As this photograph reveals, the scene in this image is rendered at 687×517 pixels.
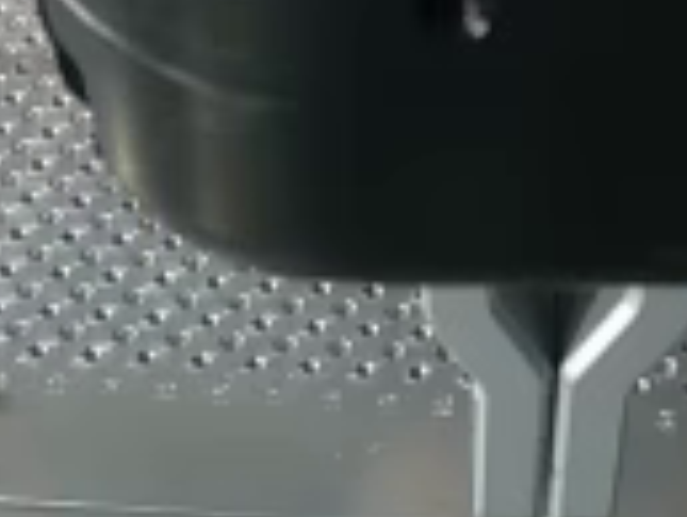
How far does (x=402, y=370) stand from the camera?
586 mm

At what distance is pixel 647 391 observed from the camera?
57.8cm

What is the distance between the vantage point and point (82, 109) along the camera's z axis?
2.277 ft

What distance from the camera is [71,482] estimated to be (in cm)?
55.3

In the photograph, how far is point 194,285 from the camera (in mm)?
619

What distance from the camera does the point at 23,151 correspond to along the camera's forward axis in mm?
675

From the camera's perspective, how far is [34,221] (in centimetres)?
64.5

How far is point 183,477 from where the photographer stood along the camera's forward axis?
55.3 centimetres

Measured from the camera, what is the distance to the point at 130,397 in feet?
1.903
